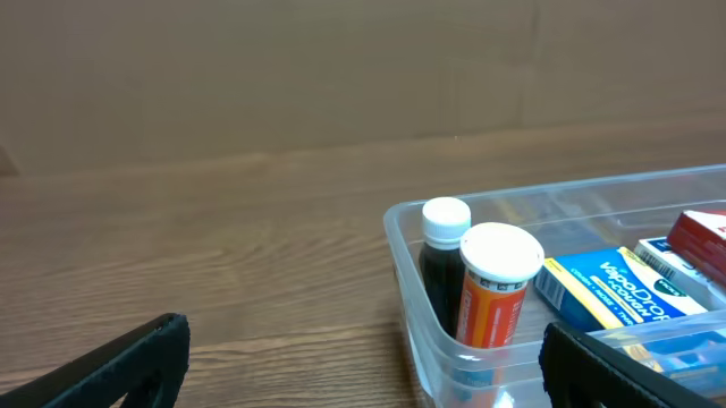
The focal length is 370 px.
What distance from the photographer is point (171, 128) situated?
55.9cm

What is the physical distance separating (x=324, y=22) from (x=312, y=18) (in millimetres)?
18

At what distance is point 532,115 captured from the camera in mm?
643

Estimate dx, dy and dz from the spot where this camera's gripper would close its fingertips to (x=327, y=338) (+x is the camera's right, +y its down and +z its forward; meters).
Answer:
(-0.028, 0.071, 0.193)

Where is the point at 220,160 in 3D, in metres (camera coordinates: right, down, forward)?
(-0.227, -0.070, 0.580)

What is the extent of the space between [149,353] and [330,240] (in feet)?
1.032

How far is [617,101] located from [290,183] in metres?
0.595

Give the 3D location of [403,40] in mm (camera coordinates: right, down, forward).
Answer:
(58, -247, 550)

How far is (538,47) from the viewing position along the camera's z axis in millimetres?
585

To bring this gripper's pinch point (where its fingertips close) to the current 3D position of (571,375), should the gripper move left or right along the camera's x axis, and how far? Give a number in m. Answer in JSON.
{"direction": "right", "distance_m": 0.048}

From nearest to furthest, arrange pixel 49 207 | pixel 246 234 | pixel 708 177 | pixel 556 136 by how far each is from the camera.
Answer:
pixel 708 177, pixel 246 234, pixel 49 207, pixel 556 136

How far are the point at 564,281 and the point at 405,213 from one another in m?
0.138

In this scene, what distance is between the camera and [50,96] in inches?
20.15

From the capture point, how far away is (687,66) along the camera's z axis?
64.1 cm

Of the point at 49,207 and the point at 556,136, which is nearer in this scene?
the point at 49,207

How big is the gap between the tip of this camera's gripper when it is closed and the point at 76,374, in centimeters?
5.9

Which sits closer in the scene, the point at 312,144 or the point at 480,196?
the point at 480,196

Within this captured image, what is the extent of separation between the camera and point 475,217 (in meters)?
0.276

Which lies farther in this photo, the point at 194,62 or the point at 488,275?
the point at 194,62

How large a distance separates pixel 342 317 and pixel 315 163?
0.300m

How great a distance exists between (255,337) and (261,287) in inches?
2.20

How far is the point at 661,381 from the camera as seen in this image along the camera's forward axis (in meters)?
0.064

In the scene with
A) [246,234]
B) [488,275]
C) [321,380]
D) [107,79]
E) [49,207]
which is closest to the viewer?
[488,275]

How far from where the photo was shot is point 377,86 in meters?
0.577

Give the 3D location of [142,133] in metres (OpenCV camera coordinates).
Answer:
(-0.337, -0.109, 0.555)

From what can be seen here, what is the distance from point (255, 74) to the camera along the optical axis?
0.541 metres

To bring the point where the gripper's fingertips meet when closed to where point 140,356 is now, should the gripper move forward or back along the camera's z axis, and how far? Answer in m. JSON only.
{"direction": "back", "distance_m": 0.020}
